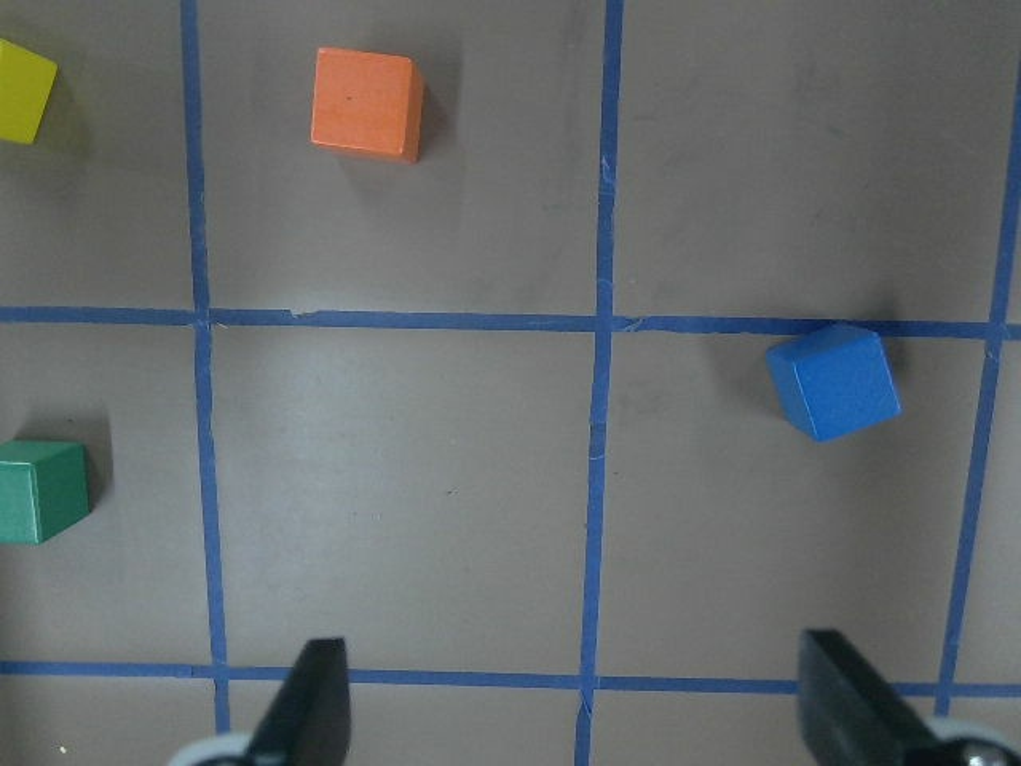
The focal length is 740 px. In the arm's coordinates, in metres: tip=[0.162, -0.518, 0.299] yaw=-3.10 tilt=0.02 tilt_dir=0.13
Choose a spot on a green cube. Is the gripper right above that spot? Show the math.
Green cube: at (43, 485)
Spot straight below the gripper: (542, 421)
Error right in the picture ≈ -0.290 m
Error up in the picture ≈ -0.026 m
Picture right, in the arm's axes = (cos(yaw), sin(yaw)) = (cos(-3.10), sin(-3.10)) = (-0.999, -0.042)
Picture up, in the arm's axes = (-sin(yaw), cos(yaw)) = (0.042, -0.999)
Move = error right · picture right + error up · picture up = -0.290 · (-0.999, -0.042) + (-0.026) · (0.042, -0.999) = (0.289, 0.038) m
Goal = tip + move = (0.162, -0.518) + (0.289, 0.038) = (0.451, -0.480) m
Distance to move = √(0.289² + 0.038²) = 0.291 m
Lined up (within 0.02 m)? 0.291 ≥ 0.02, so no
